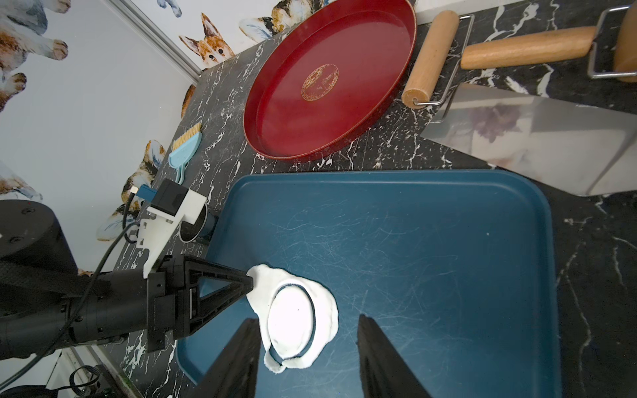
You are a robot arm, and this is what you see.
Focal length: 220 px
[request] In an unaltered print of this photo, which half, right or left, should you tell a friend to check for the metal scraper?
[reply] right
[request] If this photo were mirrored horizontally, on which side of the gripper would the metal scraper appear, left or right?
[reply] left
